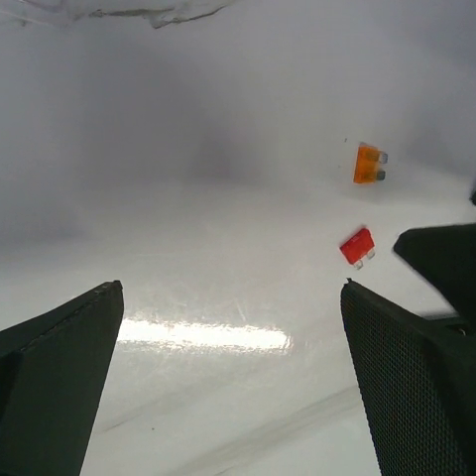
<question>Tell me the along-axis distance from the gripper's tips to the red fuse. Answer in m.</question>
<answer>0.054 metres</answer>
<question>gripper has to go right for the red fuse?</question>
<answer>yep</answer>
